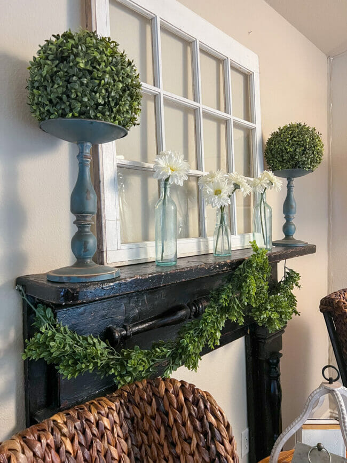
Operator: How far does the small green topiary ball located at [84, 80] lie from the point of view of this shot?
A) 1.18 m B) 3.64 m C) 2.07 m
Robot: A
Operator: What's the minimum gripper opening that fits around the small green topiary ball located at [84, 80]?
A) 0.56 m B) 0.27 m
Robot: B
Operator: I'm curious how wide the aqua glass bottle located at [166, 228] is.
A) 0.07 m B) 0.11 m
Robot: A
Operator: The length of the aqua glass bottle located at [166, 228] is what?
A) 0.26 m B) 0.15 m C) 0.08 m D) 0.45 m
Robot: A
